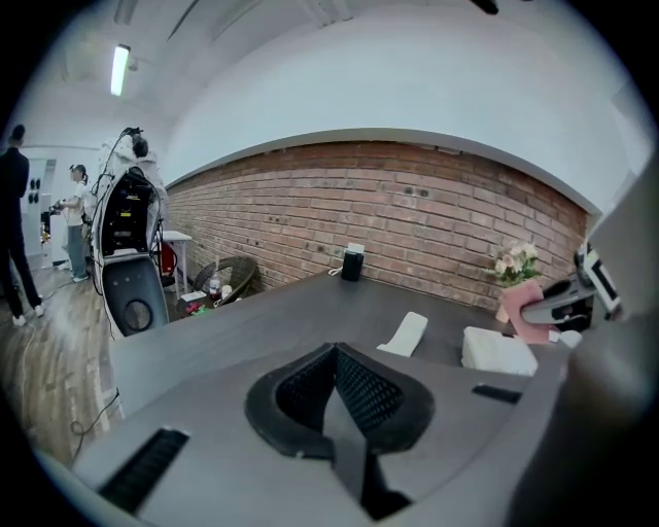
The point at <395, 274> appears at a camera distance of 69.5 centimetres.
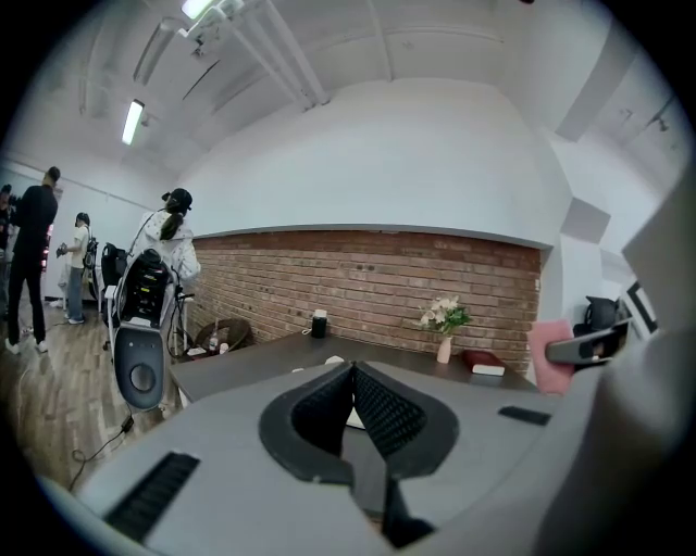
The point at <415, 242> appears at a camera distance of 91.0 centimetres.
